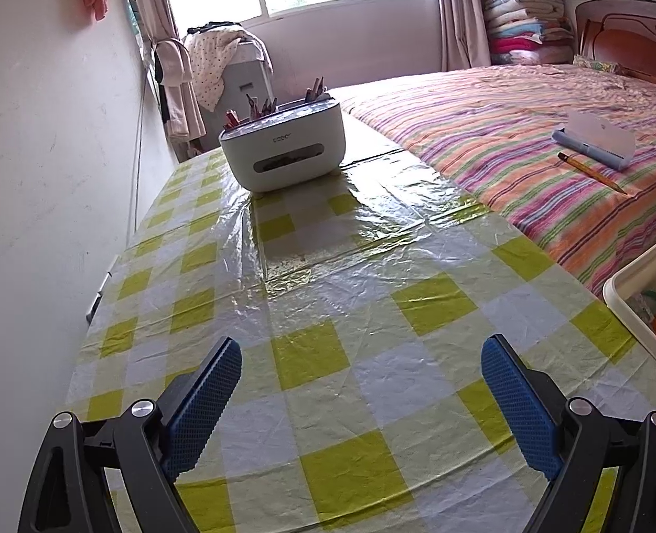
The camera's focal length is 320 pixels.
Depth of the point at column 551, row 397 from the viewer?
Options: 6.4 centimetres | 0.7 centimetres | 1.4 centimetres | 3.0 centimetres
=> 6.4 centimetres
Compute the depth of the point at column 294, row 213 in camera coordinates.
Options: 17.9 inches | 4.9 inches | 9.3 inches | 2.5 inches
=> 17.9 inches
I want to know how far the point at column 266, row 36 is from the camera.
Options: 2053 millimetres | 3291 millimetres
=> 2053 millimetres
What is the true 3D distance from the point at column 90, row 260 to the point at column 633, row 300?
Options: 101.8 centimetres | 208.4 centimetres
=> 101.8 centimetres
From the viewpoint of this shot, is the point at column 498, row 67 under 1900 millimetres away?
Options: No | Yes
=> Yes
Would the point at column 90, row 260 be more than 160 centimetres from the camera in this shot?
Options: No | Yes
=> No
